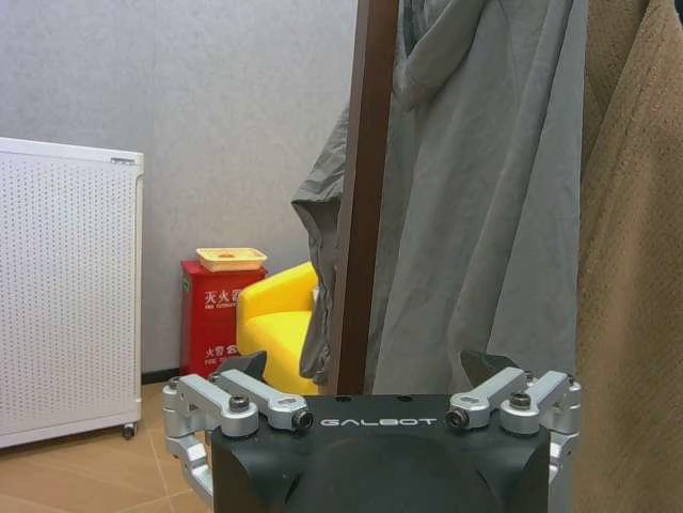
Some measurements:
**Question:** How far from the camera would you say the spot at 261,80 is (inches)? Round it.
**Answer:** 75in

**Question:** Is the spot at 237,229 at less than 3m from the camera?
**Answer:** Yes

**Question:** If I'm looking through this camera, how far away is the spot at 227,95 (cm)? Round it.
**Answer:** 185cm

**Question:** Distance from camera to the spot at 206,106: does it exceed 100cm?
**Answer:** Yes

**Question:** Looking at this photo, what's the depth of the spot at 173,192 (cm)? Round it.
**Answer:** 181cm

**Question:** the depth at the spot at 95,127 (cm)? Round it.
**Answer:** 161cm

